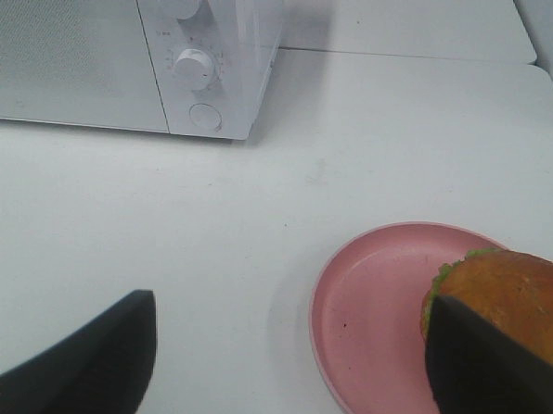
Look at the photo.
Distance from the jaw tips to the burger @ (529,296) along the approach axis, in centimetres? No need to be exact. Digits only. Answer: 15
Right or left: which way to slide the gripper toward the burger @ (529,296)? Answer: right
